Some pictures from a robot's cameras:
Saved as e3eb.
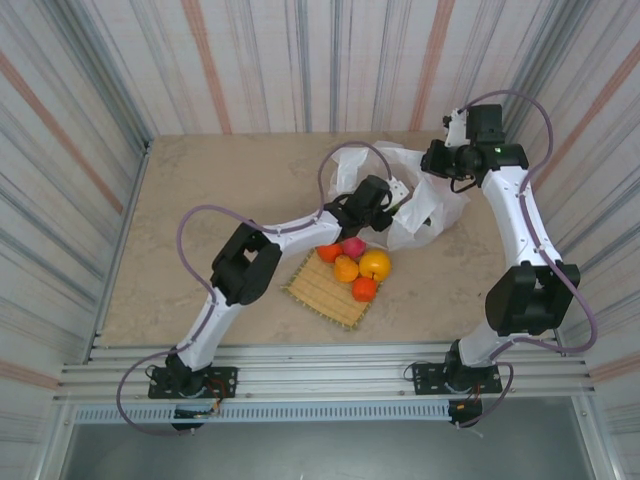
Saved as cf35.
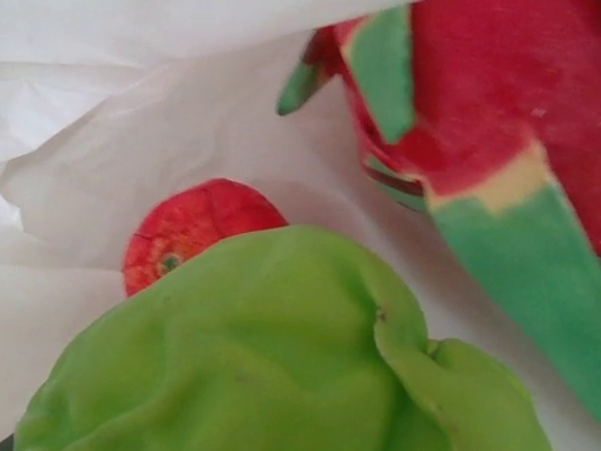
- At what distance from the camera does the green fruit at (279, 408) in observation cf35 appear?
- around 7.0 cm
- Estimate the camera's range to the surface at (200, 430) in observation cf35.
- around 6.8 cm
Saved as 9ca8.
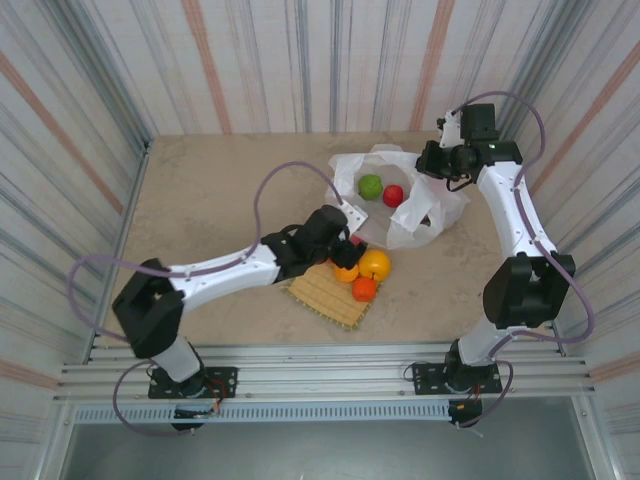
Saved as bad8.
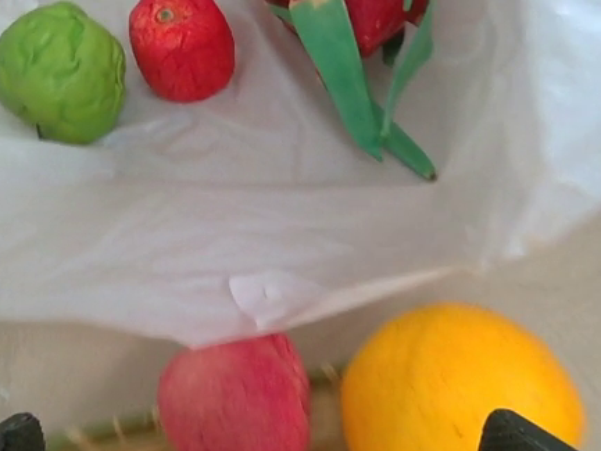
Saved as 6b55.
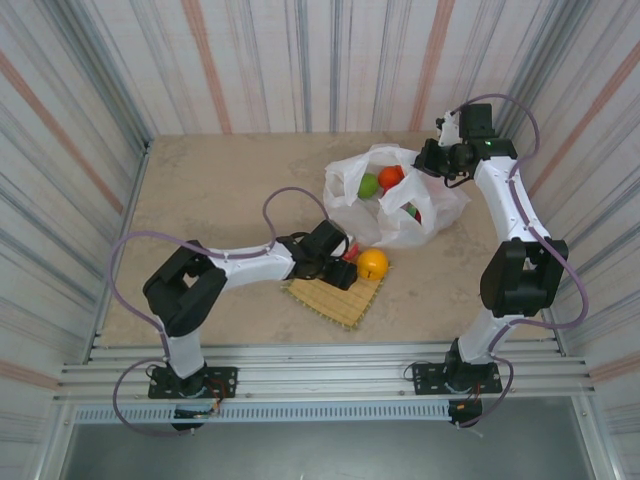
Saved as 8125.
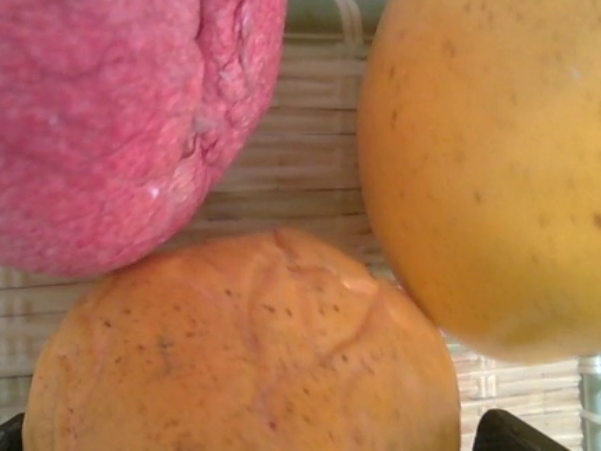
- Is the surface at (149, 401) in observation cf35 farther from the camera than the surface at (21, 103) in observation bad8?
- no
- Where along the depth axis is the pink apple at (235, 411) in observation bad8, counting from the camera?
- around 17.7 cm
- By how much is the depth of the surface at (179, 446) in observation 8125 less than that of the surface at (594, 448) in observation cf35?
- 9.4 cm
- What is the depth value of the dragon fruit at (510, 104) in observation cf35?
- around 12.9 cm
